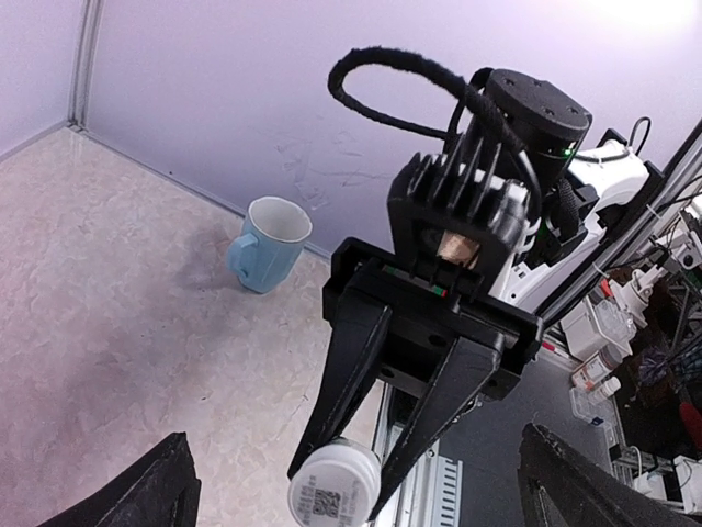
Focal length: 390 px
Which direction should the pale blue mug be pushed, away from the camera or toward the camera, so it ends up the same distance from the lens as the white cap at pixel (335, 489)? -> toward the camera
If a rail moved the gripper sideways until it reached the pale blue mug, would it carry the gripper left or right in the camera image? -> left
